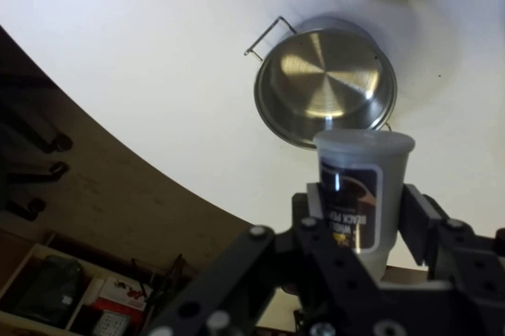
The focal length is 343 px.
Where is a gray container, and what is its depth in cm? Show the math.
Position in the image: (361, 201)
Edge pixels: (307, 191), (399, 209)
Size in the image = sqrt((399 - 307)**2 + (209 - 191)**2) = 94 px
Physical size ~ 4.3 cm
Depth = focal length * physical size / size in the image = 343 * 4.3 / 94 = 15.7 cm
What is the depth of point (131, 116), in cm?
31.6
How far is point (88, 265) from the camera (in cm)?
177.8
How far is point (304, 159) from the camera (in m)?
0.335
